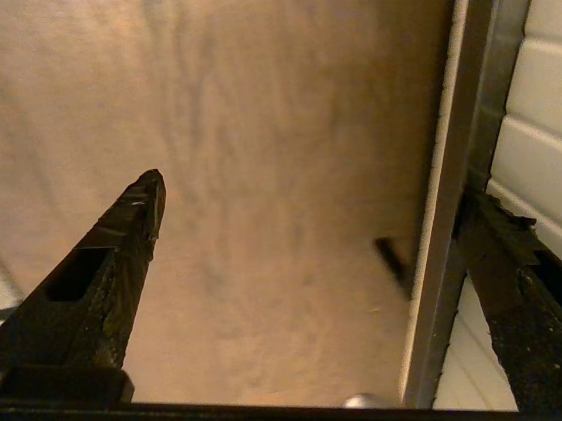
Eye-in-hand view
The spot at <65, 203> lies at roughly 39 cm from the camera.
Of the spot at <229, 327> and the spot at <48, 258>, the more remote from the camera is the spot at <229, 327>.
From the viewpoint, the spot at <145, 312> is farther than the spot at <261, 168> by approximately 6 cm.
Between the spot at <253, 190> and the spot at <277, 393>, the lens is nearest to the spot at <253, 190>.
From the spot at <253, 190> to the spot at <145, 312> it is 21 cm.
